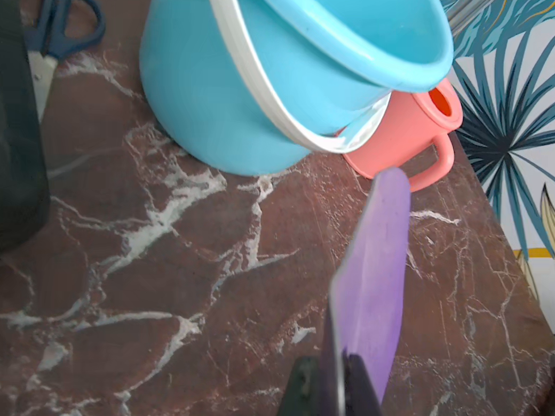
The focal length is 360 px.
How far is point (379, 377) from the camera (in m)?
0.11
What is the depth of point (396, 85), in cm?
19.9
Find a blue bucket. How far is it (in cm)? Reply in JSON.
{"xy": [276, 62], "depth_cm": 19.6}
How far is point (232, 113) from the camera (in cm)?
23.9
